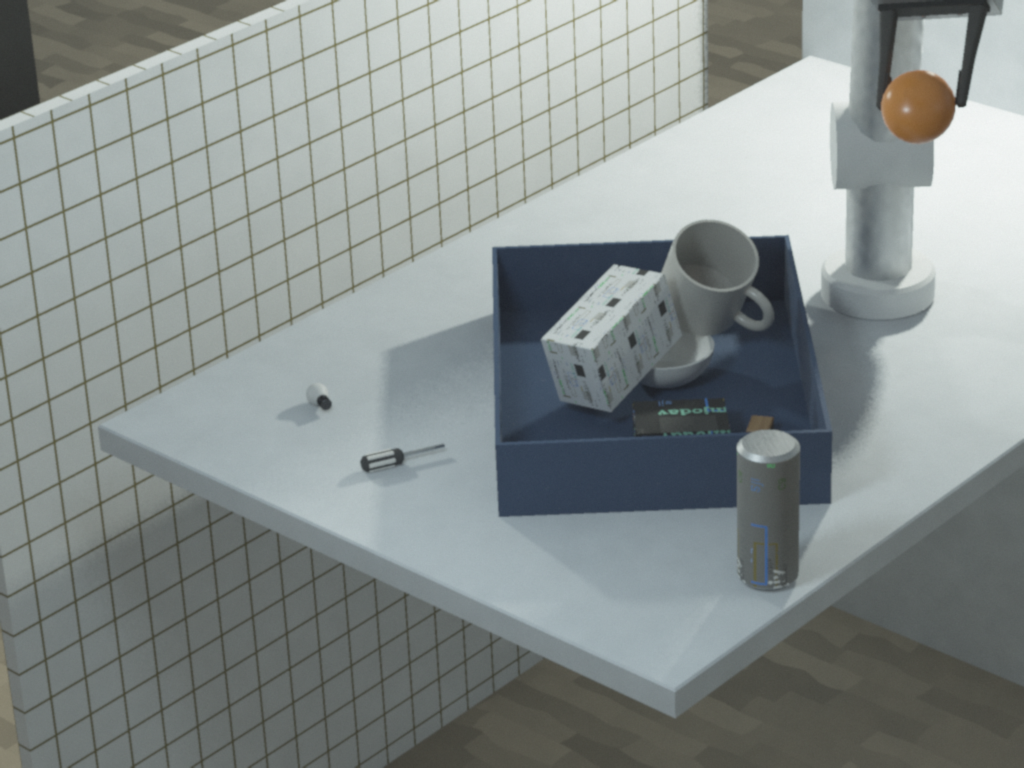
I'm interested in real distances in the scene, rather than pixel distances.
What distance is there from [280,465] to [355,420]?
4.11 inches

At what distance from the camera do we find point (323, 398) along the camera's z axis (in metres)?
2.797

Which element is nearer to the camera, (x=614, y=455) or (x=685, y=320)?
(x=614, y=455)

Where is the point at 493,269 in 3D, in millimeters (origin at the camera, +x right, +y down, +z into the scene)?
(-18, -114, 2894)

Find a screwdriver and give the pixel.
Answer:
(390,457)

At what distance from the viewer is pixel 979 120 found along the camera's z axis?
334.7 cm

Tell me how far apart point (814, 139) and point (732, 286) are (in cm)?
50.6

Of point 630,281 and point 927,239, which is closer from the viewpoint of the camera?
point 630,281

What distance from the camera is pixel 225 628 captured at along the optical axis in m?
3.302

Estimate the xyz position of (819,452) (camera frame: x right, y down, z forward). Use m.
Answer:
(0.274, 0.061, 2.596)

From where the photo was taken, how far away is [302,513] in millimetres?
2644

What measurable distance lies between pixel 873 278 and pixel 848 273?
0.096 ft

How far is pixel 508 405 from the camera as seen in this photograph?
9.180 feet

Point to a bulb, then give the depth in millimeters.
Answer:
[318, 396], 2803 millimeters

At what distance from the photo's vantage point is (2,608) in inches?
119.77

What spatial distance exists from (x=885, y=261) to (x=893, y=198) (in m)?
0.069

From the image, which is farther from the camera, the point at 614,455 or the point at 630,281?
the point at 630,281

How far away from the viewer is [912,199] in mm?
2906

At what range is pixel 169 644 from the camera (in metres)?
3.238
